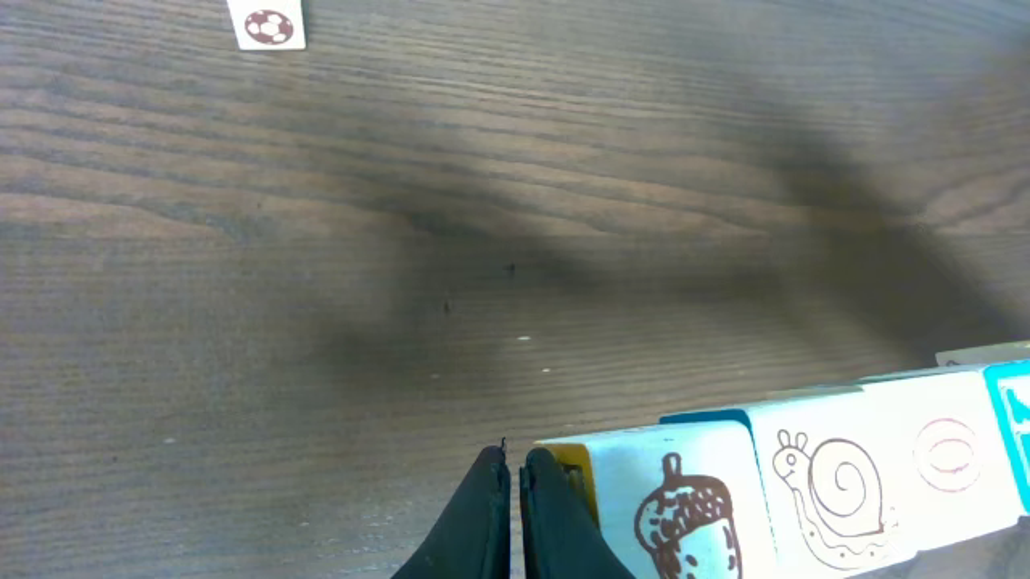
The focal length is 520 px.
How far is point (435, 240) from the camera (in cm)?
25.0
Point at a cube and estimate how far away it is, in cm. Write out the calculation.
Location: (269, 24)
Endpoints: (234, 25), (304, 25)
Size in the image = 304 - 234 = 70 px
True size ≈ 3.2 cm
Distance = focal length · true size / size in the image = 520 · 3.2 / 70 = 23.8 cm
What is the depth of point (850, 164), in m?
0.352
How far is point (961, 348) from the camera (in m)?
0.322
